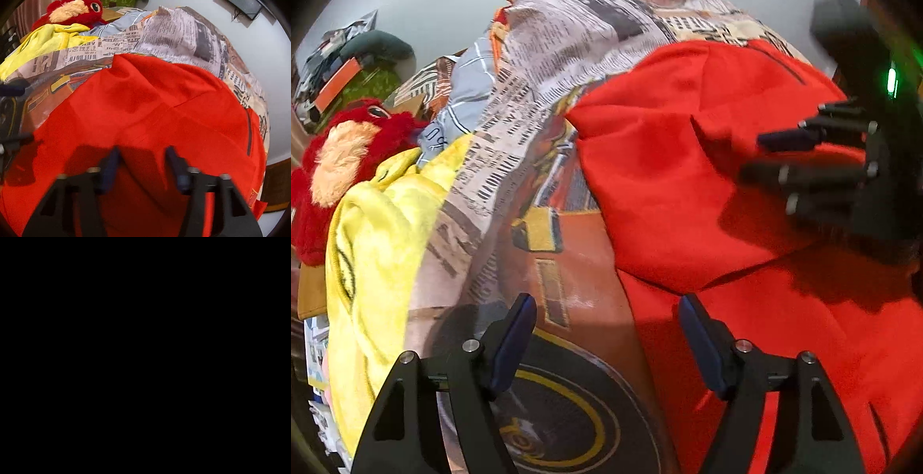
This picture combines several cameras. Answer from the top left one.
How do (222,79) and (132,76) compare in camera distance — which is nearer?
(132,76)

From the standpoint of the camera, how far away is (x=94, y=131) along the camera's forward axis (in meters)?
0.11

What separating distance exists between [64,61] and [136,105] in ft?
0.56

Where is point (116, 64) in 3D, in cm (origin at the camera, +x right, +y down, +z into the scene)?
(-4.1, -8.7, 15.6)

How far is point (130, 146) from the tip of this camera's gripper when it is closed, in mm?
26

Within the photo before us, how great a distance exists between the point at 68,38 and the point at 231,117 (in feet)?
1.17

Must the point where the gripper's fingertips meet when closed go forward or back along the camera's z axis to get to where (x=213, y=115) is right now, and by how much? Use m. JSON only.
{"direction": "forward", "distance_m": 0.024}

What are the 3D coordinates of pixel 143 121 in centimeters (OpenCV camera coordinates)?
(0.1, 0.2, 12.9)

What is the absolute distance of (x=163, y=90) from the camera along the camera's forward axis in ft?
0.54

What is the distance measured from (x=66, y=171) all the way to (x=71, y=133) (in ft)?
0.14

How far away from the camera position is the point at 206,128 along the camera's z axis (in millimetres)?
130

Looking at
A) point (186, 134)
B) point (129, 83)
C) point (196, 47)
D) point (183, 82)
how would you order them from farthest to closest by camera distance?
1. point (196, 47)
2. point (183, 82)
3. point (129, 83)
4. point (186, 134)

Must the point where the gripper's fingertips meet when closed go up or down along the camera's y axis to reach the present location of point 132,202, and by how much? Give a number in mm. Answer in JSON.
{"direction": "down", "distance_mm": 36}

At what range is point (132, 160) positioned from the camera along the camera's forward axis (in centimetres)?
10.1

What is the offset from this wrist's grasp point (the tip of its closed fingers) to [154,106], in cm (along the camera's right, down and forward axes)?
(1.5, -5.4, 1.4)

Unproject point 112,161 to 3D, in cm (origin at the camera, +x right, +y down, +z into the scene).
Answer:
(-2.4, 3.3, 8.4)

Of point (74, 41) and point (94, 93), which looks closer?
point (94, 93)

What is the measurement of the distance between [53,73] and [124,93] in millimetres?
142

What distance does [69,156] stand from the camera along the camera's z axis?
0.09 metres

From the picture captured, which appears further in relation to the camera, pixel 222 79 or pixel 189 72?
pixel 222 79

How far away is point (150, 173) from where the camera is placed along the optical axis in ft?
0.30

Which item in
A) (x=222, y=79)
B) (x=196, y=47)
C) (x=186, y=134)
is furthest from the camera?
(x=222, y=79)

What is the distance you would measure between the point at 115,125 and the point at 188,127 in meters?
0.09

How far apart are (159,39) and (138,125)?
0.28 metres

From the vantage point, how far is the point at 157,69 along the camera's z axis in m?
0.17

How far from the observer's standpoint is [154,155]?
0.342 feet

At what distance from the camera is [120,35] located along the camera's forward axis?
0.23 m
